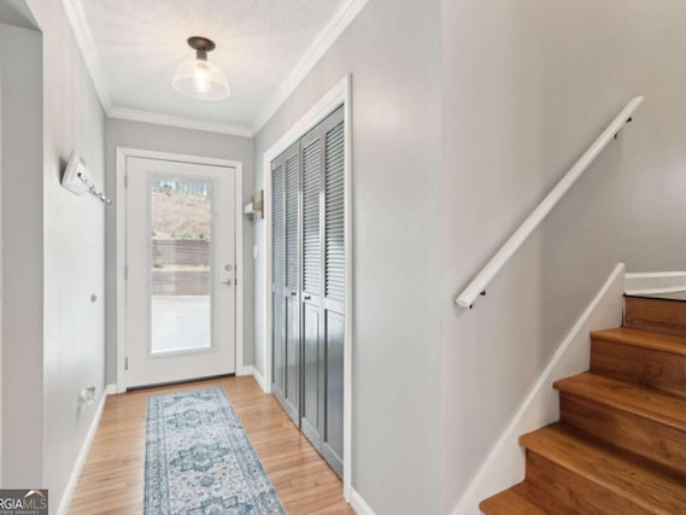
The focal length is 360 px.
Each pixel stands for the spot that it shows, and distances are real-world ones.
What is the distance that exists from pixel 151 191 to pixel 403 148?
9.44 ft

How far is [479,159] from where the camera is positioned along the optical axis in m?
1.32

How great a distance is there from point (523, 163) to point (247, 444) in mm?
2341

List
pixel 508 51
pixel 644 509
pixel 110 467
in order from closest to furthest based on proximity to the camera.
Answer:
pixel 644 509, pixel 508 51, pixel 110 467

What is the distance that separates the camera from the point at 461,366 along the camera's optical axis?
1276mm

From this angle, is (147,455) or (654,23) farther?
(147,455)

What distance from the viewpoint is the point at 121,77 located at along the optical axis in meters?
2.79

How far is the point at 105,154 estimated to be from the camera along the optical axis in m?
3.31

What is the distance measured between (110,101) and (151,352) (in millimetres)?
2253

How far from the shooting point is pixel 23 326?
1449 millimetres

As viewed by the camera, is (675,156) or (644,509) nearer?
(644,509)

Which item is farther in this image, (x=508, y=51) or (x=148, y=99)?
(x=148, y=99)

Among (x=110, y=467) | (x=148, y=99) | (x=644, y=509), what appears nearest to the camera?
(x=644, y=509)

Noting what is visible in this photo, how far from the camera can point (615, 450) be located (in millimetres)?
1325

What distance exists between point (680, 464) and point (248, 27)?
9.02ft

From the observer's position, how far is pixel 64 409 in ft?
6.07

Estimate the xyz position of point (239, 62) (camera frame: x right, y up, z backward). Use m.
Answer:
(-0.70, 1.33, -2.51)

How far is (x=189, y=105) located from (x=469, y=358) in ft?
10.4

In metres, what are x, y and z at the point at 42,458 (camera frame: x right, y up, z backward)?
(-1.18, -0.79, -1.49)

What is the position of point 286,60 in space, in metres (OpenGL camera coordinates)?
(-0.38, 1.32, -2.48)

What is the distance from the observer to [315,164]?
7.91 ft

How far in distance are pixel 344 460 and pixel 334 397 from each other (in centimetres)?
33

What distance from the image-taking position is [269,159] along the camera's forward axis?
10.9 ft
